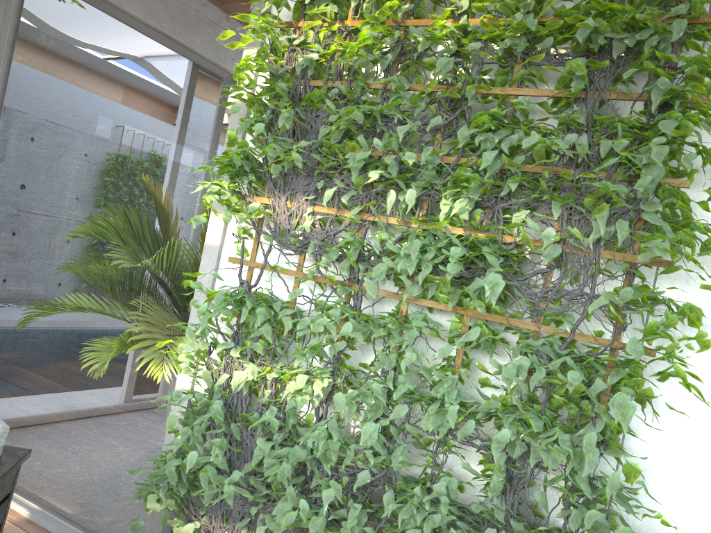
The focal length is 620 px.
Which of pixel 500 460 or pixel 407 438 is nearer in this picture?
pixel 500 460

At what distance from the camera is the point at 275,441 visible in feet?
6.64

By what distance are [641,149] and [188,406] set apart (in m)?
1.81

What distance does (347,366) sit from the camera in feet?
6.68

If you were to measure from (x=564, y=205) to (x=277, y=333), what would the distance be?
1015 mm

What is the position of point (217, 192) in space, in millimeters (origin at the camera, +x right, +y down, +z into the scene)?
(-494, -265, 2207)

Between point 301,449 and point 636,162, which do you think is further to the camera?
point 301,449

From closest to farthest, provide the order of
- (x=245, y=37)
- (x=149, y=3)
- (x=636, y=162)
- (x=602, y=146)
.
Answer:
1. (x=636, y=162)
2. (x=602, y=146)
3. (x=245, y=37)
4. (x=149, y=3)

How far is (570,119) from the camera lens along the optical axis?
1669mm

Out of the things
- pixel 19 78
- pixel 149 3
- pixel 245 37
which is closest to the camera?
pixel 245 37

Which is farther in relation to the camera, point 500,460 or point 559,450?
point 500,460

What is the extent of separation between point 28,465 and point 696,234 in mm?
2867

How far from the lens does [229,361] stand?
2.14m

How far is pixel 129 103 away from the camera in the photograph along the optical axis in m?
2.74

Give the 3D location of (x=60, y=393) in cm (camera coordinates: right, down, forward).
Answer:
(-133, 57, 277)

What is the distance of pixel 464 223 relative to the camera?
5.93ft

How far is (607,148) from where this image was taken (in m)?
1.61

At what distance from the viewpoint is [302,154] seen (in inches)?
81.9

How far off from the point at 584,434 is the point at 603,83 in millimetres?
995

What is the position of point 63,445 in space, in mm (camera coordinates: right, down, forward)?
(-1296, 794, 2733)

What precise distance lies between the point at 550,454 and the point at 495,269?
0.49 metres

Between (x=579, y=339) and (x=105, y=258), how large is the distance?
2.03 m

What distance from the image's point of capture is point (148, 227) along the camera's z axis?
2619 millimetres
